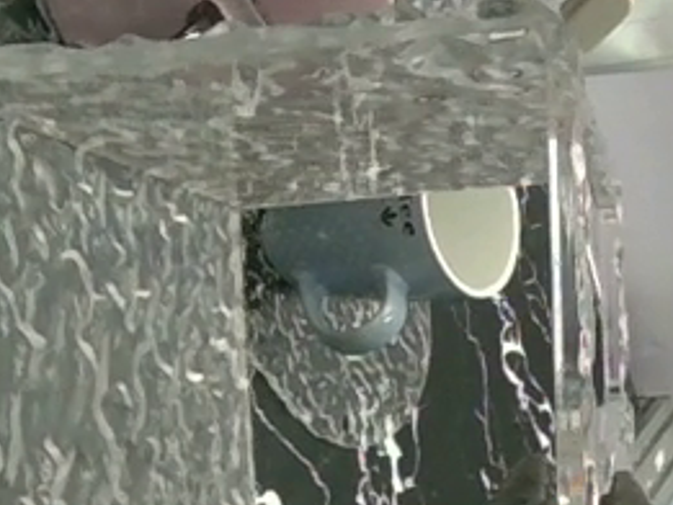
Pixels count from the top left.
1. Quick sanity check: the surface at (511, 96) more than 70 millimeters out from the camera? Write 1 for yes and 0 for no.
1
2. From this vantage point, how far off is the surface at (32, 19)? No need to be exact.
404 millimeters
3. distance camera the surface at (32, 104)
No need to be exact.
160 millimeters
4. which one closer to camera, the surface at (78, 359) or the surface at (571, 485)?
the surface at (571, 485)
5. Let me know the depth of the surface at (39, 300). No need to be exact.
166 millimeters
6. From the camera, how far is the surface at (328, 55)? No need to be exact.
141 millimeters
